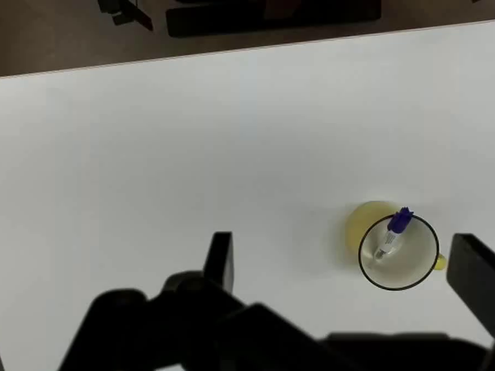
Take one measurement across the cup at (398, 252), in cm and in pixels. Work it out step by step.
Physical size ≈ 11.8 cm
Opposite edges: (368, 202), (417, 284)
Size in the image = √((417 - 368)² + (284 - 202)²) = 96 px
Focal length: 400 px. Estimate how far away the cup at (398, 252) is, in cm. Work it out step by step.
Depth = focal length · physical size / size in the image = 400 · 11.8 / 96 = 49.2 cm
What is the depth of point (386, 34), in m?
0.494
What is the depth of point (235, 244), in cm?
55.1
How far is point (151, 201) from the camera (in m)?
0.530
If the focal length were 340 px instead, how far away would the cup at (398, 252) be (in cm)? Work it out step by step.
Depth = focal length · physical size / size in the image = 340 · 11.8 / 96 = 41.8 cm
